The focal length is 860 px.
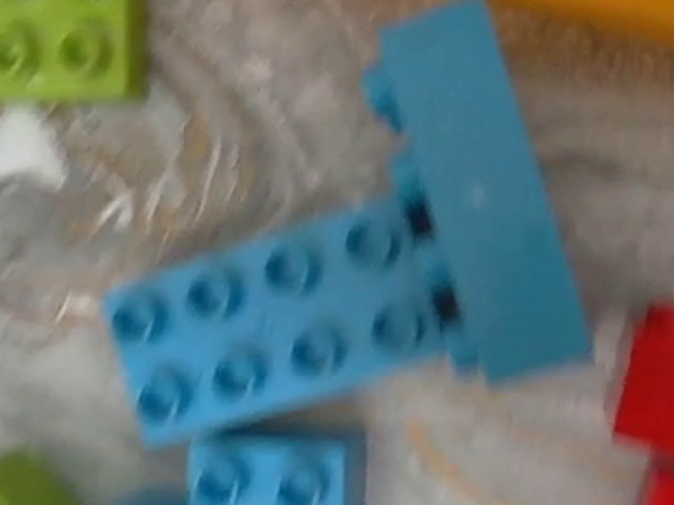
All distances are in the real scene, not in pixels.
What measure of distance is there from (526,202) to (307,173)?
0.186 feet

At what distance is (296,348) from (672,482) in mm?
73

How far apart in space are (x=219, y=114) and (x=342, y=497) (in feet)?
0.276

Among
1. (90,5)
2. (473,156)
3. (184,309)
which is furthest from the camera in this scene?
(90,5)

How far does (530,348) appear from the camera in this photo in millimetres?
139

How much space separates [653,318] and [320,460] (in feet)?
0.219

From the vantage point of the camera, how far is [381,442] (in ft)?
0.580

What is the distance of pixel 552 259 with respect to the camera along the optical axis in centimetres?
13.9

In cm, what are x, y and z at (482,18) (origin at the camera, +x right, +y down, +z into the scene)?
(2.4, -3.8, 14.3)

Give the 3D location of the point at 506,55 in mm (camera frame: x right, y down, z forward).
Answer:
(34, -39, 173)

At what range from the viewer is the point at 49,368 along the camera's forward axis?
0.197 metres

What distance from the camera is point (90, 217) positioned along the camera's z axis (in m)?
0.195

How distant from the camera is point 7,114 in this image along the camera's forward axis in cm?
20.1

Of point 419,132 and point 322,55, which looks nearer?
point 419,132

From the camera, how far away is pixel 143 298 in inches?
6.58

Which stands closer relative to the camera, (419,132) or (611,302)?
(419,132)

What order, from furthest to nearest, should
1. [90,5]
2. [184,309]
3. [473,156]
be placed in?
1. [90,5]
2. [184,309]
3. [473,156]

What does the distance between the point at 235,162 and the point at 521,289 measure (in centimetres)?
7.4

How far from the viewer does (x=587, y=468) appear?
0.543 ft

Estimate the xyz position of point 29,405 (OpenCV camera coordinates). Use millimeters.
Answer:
(-69, 35, 198)

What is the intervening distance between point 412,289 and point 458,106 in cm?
3.4

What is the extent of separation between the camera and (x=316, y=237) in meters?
0.161

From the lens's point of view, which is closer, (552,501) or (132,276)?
(552,501)
